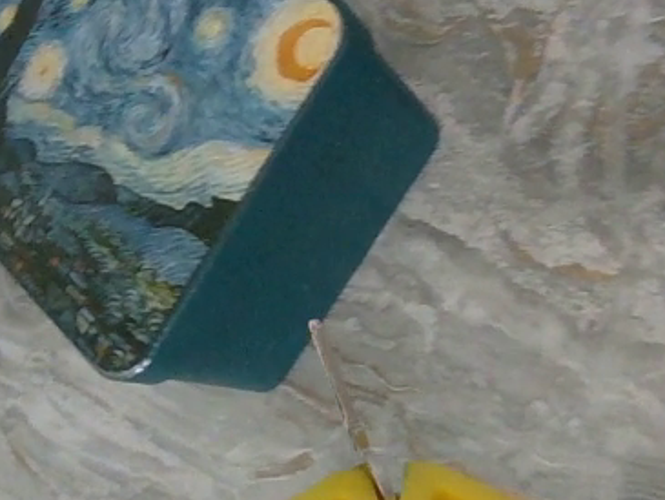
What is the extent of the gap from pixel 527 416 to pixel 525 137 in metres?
0.095

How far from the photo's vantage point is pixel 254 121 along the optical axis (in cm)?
20.6

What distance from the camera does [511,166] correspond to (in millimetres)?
244

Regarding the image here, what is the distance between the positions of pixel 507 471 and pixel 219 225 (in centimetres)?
11.6

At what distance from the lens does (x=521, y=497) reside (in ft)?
0.707

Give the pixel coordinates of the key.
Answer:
[359,437]

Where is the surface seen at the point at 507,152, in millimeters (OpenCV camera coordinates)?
(62, -34, 246)

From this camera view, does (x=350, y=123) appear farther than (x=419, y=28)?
No

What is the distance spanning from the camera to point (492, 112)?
0.829 ft

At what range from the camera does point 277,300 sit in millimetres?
235

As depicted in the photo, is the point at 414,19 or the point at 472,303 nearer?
the point at 472,303

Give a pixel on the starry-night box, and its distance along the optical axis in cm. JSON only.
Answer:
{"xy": [179, 192], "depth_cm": 21.3}

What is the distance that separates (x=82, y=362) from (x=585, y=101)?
0.769 ft

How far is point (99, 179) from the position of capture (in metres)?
0.232

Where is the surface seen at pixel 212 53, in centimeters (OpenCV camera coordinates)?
(-3.7, -6.0, 22.1)

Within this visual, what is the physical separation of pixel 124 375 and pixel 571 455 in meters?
0.134

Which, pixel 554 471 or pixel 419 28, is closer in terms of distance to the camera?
pixel 554 471

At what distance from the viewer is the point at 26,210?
0.246 metres

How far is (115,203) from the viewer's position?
226 millimetres
